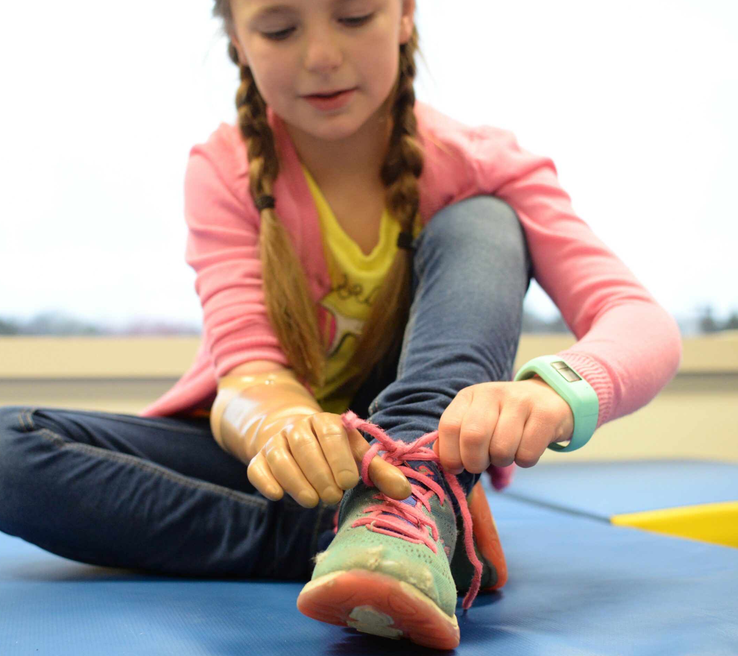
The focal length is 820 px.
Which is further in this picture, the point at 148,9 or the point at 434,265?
the point at 148,9

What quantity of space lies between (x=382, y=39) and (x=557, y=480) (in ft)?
3.10

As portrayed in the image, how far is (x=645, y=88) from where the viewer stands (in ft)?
6.80

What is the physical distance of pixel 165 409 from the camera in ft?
3.05

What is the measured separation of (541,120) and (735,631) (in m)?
1.62

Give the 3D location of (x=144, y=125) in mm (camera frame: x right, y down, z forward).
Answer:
(-501, -451, 1794)

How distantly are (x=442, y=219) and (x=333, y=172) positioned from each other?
0.59 ft

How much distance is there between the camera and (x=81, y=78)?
5.86 feet

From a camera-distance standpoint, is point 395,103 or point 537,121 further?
point 537,121

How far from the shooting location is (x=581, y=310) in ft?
2.67

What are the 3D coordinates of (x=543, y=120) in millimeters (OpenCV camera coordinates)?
(427, -507, 2006)

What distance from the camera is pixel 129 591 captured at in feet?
2.24

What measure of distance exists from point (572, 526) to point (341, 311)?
0.41 meters

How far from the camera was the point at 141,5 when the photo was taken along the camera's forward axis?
1.81m

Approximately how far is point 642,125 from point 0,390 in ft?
5.33

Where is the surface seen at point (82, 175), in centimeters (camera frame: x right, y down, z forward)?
(-63, -34, 177)

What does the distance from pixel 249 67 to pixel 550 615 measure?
646 millimetres

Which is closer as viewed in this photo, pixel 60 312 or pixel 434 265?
pixel 434 265

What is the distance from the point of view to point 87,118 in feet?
5.82

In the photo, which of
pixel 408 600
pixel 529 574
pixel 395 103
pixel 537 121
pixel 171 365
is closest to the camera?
pixel 408 600

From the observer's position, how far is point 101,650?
51 cm

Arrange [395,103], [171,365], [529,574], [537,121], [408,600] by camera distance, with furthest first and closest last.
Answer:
[537,121] → [171,365] → [395,103] → [529,574] → [408,600]

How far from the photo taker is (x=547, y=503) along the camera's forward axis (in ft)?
4.18
